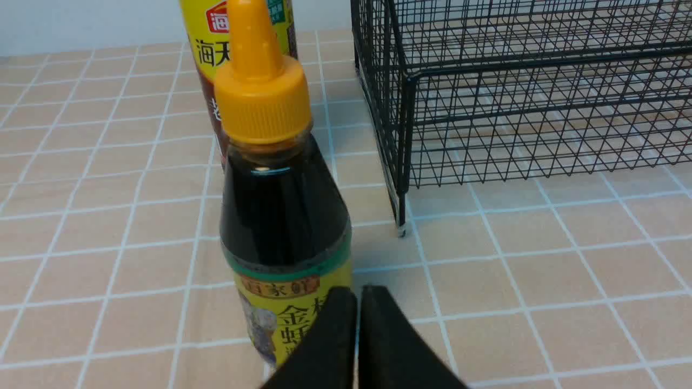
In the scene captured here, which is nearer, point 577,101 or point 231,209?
point 231,209

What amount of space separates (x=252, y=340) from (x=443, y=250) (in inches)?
5.30

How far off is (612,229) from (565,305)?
0.080 meters

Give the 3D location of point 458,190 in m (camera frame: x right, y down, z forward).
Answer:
(0.081, -0.007, 0.359)

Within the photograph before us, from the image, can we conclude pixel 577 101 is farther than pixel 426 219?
Yes

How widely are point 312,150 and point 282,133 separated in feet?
0.077

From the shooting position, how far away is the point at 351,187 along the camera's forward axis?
1.191 ft

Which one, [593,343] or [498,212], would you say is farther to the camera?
[498,212]

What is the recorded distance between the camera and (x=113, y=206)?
350 millimetres

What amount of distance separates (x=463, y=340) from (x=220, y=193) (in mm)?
199

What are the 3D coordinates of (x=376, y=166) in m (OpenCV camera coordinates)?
(0.022, -0.027, 0.382)

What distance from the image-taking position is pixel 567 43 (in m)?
0.531

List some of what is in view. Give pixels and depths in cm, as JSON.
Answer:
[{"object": "small bottle", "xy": [283, 215], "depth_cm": 17.7}]

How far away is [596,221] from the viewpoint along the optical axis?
0.334m

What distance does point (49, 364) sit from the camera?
257 mm

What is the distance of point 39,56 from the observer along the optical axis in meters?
0.532

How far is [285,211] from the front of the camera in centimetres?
17.6

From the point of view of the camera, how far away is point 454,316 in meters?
0.277
